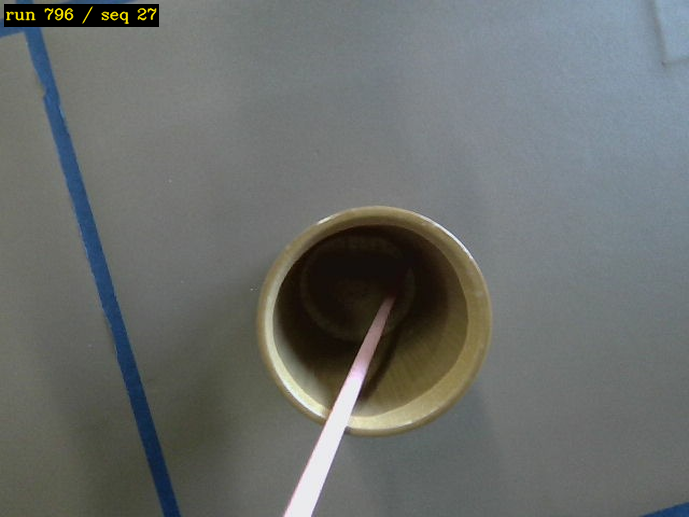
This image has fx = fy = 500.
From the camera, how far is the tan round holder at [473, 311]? 183 mm
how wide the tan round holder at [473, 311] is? 84 mm
